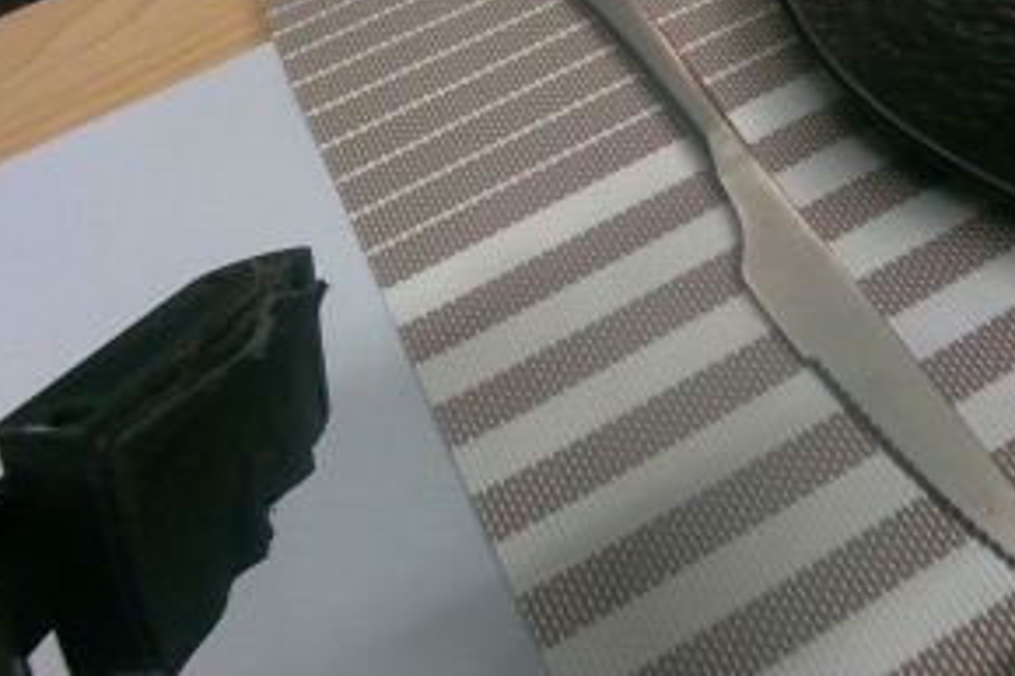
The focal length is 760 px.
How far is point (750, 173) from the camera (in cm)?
18.9
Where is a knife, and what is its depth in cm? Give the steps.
Location: (831, 320)
Edge pixels: (765, 304), (831, 253)
Apparent size = sqrt((831 - 765)**2 + (304 - 253)**2) = 83 px
Real size ~ 2.0 cm
Depth = focal length * real size / apparent size = 760 * 2.0 / 83 = 18.3 cm
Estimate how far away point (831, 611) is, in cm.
14.6
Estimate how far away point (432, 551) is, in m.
0.16
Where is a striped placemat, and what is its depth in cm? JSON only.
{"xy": [722, 541], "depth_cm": 15.4}
